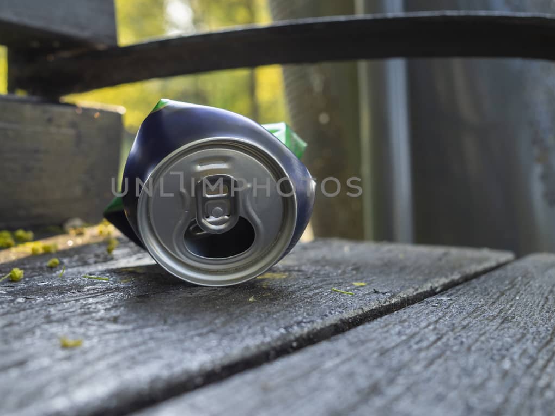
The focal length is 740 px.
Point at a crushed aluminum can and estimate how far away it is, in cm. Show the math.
Pixel: (213, 192)
Edges: (124, 175), (311, 211)
Size in the image = √((311 - 124)² + (211 - 175)²) = 190 px
Physical size ≈ 6.6 cm
Depth = focal length × physical size / size in the image = 740 × 6.6 / 190 = 25.7 cm
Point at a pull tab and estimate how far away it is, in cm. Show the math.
Pixel: (217, 203)
Edges: (215, 234), (217, 175)
Size in the image = √((217 - 215)² + (234 - 175)²) = 59 px
Physical size ≈ 2.0 cm
Depth = focal length × physical size / size in the image = 740 × 2.0 / 59 = 25.1 cm
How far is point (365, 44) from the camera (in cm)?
37.1
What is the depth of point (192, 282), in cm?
25.5
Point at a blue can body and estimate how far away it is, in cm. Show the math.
Pixel: (197, 128)
Edges: (129, 157), (300, 160)
Size in the image = √((300 - 129)² + (160 - 157)²) = 171 px
Physical size ≈ 5.9 cm
Depth = focal length × physical size / size in the image = 740 × 5.9 / 171 = 25.5 cm
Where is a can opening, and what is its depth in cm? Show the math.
Pixel: (219, 240)
Edges: (184, 244), (255, 237)
Size in the image = √((255 - 184)² + (244 - 237)²) = 71 px
Physical size ≈ 2.6 cm
Depth = focal length × physical size / size in the image = 740 × 2.6 / 71 = 27.1 cm
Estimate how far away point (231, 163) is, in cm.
25.3
